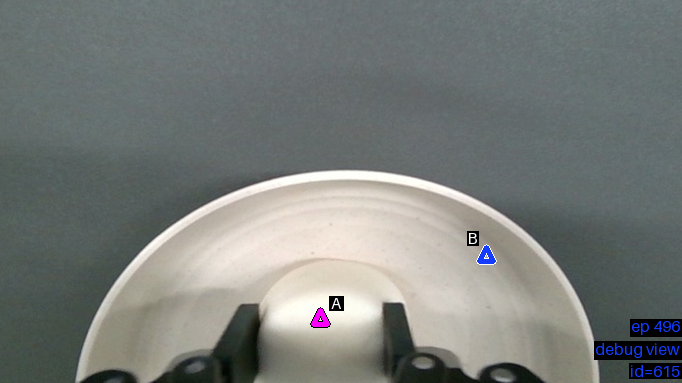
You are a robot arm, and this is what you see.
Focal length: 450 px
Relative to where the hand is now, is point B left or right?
Right
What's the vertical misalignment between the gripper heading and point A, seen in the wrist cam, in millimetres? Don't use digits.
Up by eighteen millimetres
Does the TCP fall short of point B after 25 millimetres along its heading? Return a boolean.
False
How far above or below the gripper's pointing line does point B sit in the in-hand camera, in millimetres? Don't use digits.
Up by thirty-two millimetres
